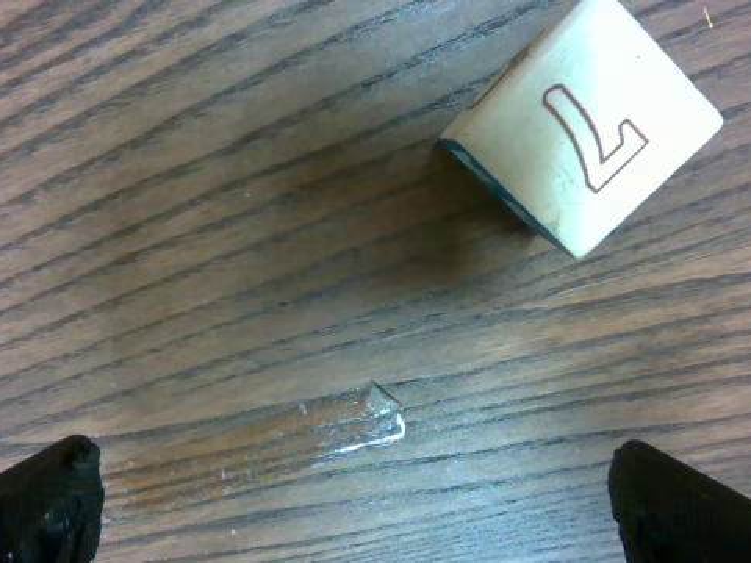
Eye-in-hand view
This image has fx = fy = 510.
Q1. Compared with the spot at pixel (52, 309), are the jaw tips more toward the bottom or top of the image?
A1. The jaw tips are closer to the bottom edge than the spot at pixel (52, 309).

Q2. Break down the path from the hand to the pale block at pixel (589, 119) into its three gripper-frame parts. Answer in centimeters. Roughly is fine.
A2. Right by 3 centimeters, up by 6 centimeters, forward by 1 centimeter.

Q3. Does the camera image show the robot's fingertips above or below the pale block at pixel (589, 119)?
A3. The robot's fingertips appear below the pale block at pixel (589, 119) in the camera image.

